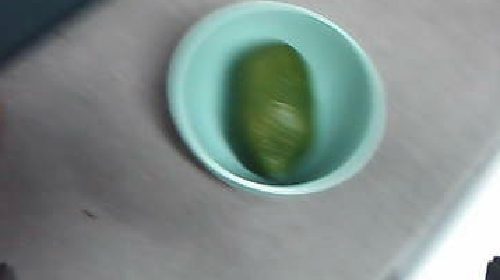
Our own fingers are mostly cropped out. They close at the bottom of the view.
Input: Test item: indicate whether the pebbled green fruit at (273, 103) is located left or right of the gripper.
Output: The pebbled green fruit at (273, 103)? right.
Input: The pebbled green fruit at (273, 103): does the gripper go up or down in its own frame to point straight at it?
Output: Move down.
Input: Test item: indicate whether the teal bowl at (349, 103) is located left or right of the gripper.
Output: The teal bowl at (349, 103)? right.
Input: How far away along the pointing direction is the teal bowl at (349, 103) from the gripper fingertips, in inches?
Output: Around 10.4in forward.
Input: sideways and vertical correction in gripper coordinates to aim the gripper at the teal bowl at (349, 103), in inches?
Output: It's 2.3in right and 2.0in down in the gripper's frame.
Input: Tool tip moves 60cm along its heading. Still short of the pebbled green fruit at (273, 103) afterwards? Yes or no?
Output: No.
